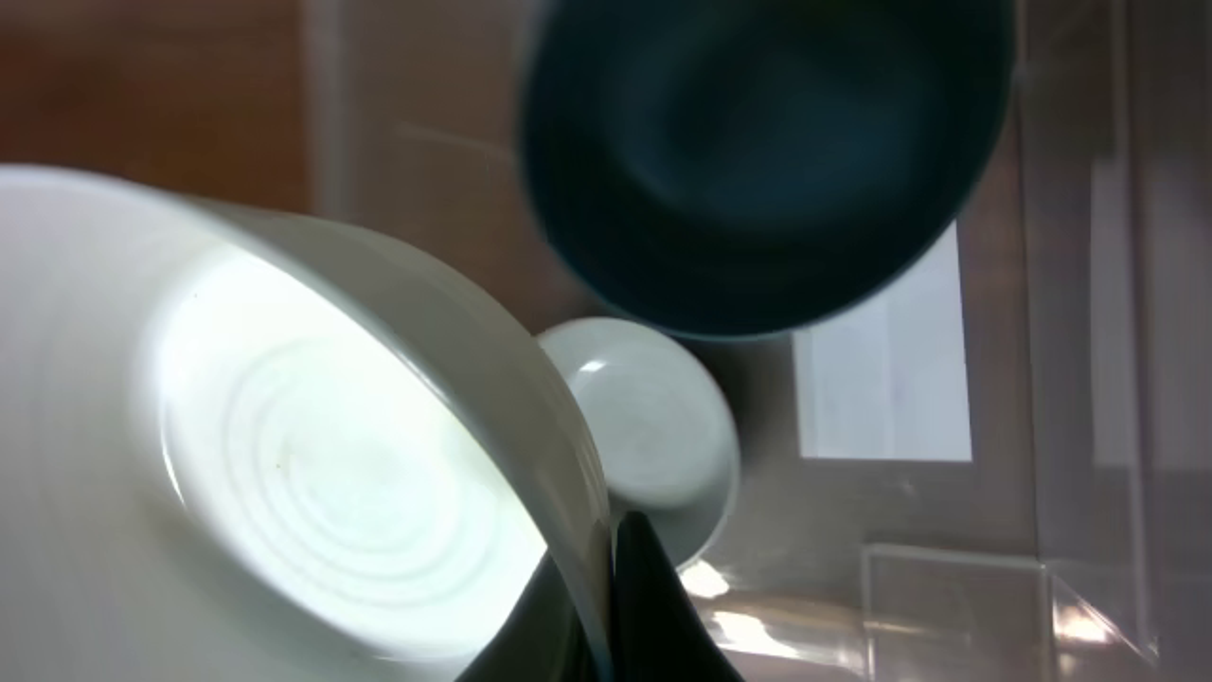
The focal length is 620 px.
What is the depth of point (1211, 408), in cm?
23.3
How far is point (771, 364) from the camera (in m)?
0.30
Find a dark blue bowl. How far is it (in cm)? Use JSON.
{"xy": [760, 133], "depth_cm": 26.9}
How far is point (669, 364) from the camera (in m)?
0.29
